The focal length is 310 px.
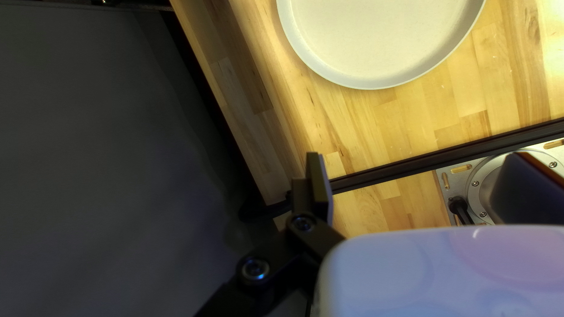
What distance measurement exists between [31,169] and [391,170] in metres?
0.45

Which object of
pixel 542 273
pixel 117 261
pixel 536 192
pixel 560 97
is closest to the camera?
pixel 542 273

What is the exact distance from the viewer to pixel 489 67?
0.41m

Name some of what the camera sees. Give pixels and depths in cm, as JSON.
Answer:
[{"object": "white plate", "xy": [376, 41], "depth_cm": 41.9}]

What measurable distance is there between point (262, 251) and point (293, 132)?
1.341 ft

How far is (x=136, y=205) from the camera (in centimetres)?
41.4

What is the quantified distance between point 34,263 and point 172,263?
0.555ft

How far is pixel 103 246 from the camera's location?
357mm

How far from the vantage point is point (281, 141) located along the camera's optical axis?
0.51m

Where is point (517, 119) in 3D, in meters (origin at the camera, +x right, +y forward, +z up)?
(0.321, 0.427, 0.062)

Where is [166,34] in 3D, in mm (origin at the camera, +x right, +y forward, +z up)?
(-217, 589, 245)

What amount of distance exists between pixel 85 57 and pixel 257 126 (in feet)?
0.83

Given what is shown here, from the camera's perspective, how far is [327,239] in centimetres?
9.6

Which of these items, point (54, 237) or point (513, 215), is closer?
point (513, 215)

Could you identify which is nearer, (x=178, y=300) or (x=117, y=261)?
(x=117, y=261)

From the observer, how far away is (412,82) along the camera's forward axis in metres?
0.43

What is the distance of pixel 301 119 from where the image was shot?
0.49m

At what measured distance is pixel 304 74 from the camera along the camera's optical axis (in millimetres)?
458
